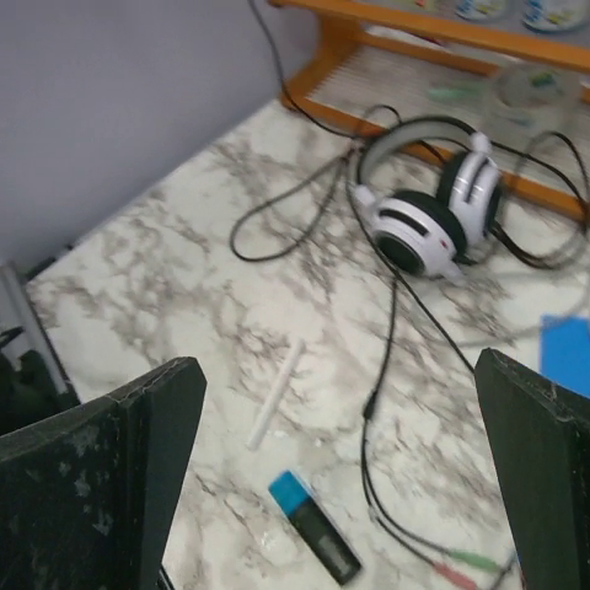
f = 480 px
Q1. Quick check: is the white-and-black headphones at (422, 230) more than 6 cm wide?
A1. yep

Q2. one word, left or right: which side of the white stick at (280, 384) is the white-and-black headphones at (422, 230) on in the picture?
A2. right

Q3. As seen in the frame, should the white-and-black headphones at (422, 230) be carried up or down to reach the blue-capped black marker at (302, 510)?
A3. down

Q4. To bring the white stick at (280, 384) over to the white-and-black headphones at (422, 230), does the robot need to move it down or up in the image?
A4. up

Q5. From the camera's view, compared with the blue-capped black marker at (302, 510), is the white-and-black headphones at (422, 230) right or left?
A5. right

